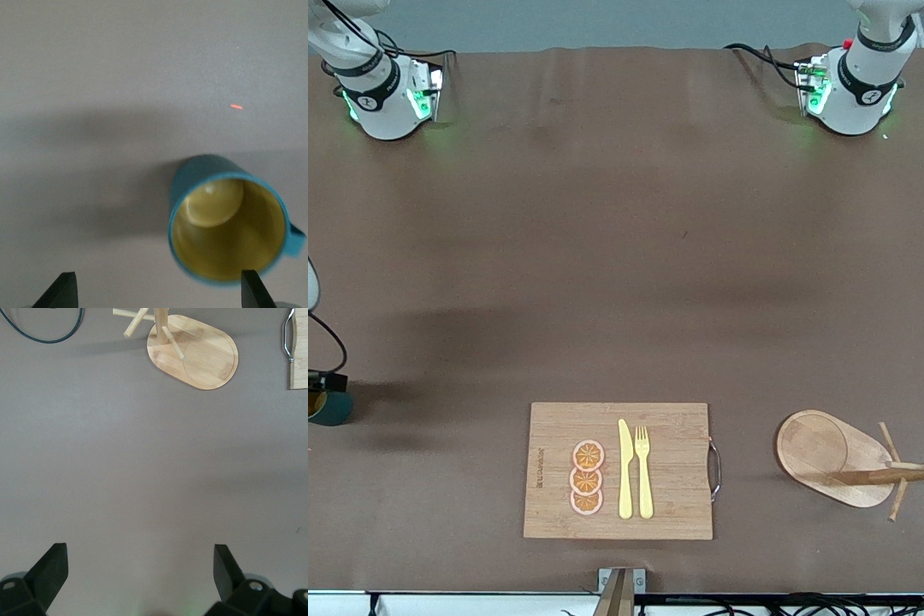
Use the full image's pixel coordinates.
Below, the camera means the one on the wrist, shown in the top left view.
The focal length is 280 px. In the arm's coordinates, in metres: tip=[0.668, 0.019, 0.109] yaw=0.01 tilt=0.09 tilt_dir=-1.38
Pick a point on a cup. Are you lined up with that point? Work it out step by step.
Cup: at (226, 223)
Where the gripper would land: (164, 208)
Error right in the picture: about 0.064 m
Error up in the picture: about -0.016 m
Picture right, in the arm's axes = (cos(yaw), sin(yaw)) = (cos(0.01), sin(0.01)) = (1.000, 0.010)
Picture up, in the arm's axes = (-sin(yaw), cos(yaw)) = (-0.010, 1.000)
Move = error right * picture right + error up * picture up = 0.064 * (1.000, 0.010) + (-0.016) * (-0.010, 1.000) = (0.064, -0.015) m
New position = tip + move = (0.668, 0.019) + (0.064, -0.015) = (0.732, 0.004) m
Length of the move = sqrt(0.064^2 + (-0.015)^2) = 0.066 m
Lined up (within 0.02 m)? 0.066 >= 0.02, so no
